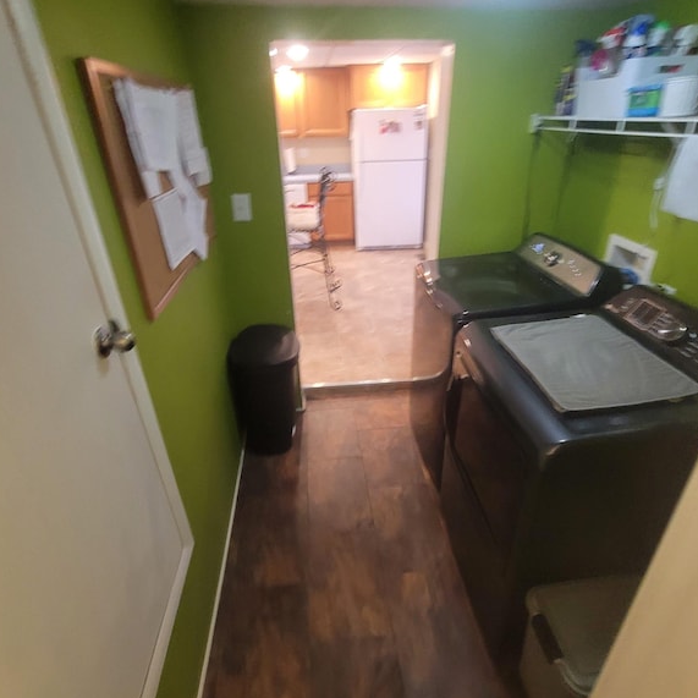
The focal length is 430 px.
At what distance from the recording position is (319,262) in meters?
4.90

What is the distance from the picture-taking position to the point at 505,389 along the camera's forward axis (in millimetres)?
1134

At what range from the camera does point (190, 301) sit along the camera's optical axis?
153cm

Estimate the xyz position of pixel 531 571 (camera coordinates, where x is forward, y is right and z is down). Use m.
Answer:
(1.17, 0.49, 0.59)

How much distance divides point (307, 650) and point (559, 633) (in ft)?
2.65

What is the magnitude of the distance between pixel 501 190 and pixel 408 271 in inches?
93.1

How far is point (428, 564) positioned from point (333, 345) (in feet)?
5.77

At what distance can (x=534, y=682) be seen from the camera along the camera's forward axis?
126 centimetres

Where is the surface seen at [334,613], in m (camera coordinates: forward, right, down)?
(1.58, -0.05, 0.94)

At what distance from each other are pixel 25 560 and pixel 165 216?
96cm

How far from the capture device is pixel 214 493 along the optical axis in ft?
5.46

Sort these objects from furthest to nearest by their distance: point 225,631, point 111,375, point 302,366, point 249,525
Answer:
point 302,366 > point 249,525 > point 225,631 > point 111,375

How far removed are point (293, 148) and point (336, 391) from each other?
3.99 metres

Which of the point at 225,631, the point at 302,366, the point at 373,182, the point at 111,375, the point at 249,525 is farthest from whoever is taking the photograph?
the point at 373,182

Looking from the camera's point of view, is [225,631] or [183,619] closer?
[183,619]

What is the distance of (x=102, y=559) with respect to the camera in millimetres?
801

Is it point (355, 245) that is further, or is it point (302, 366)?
point (355, 245)

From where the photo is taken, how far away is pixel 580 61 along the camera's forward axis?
1.75 metres

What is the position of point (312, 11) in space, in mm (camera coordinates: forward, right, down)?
(1718, -150, -1381)

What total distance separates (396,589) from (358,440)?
2.69ft

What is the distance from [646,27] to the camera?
138 cm

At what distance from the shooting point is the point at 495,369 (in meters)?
1.20

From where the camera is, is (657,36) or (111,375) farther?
(657,36)
